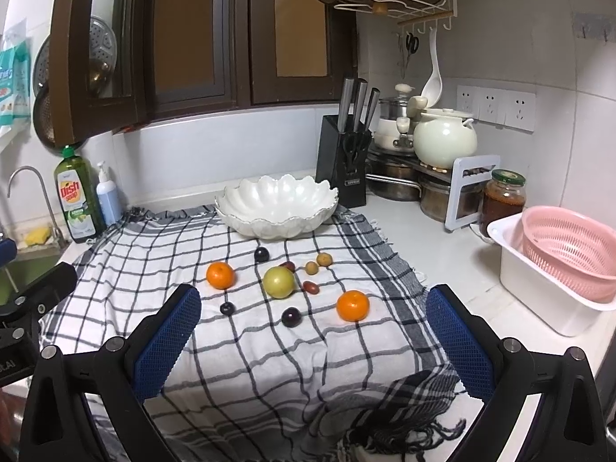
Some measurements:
Based on the photo, is the green fruit at (278, 279) too wide to grip with fingers that open to 2.1 cm? Return a boolean.
True
Please state whether the checked cloth at (256, 392) is down or up from the white scalloped bowl at (286, 207) in the image frame.
down
To get to the knife block at (343, 175) in this view, which way must the white tub at (541, 287) slide, left or right?
left
Which is it for the knife block at (343, 175) to reach the green fruit at (278, 279): farther from the camera, or closer to it?
closer
Look at the checked cloth at (256, 392). Is the green fruit at (278, 279) farther from the camera than that, or closer?
farther
